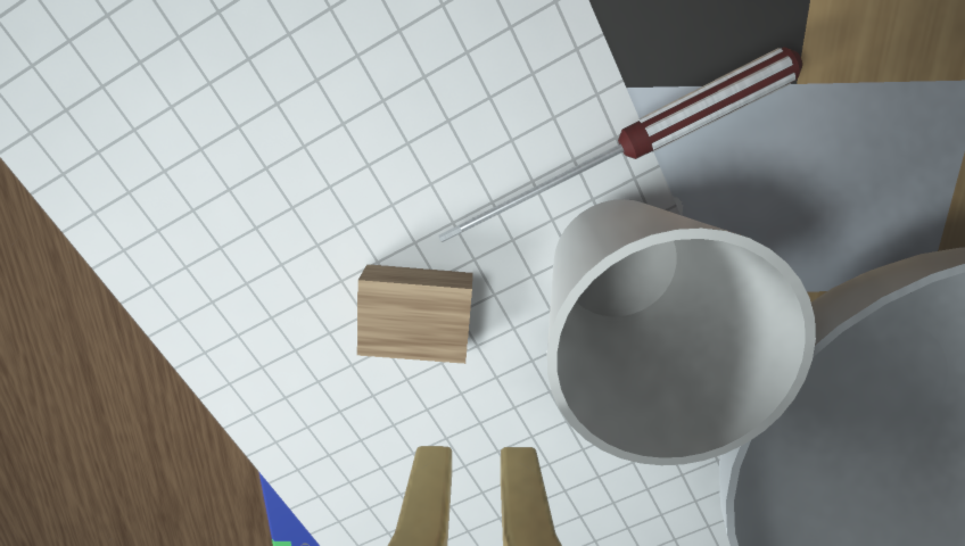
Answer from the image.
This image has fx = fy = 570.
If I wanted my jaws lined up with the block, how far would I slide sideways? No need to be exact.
Left by 3 centimeters

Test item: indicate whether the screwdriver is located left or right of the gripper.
Right

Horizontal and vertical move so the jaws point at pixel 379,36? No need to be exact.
Left by 4 centimeters, then up by 11 centimeters

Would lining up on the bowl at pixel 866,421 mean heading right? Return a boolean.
True

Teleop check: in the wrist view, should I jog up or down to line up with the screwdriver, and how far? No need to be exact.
Up by 8 centimeters

